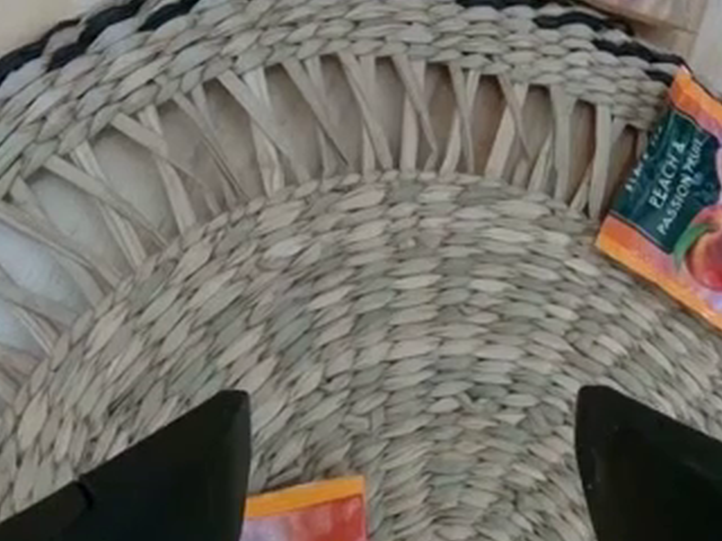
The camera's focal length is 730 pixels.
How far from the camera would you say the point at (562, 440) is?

209 mm.

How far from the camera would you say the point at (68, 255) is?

174 mm.

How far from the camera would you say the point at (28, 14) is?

182 mm.

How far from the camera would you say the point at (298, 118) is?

198 mm.

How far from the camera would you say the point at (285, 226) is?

192 mm.

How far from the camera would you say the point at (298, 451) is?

185 mm.

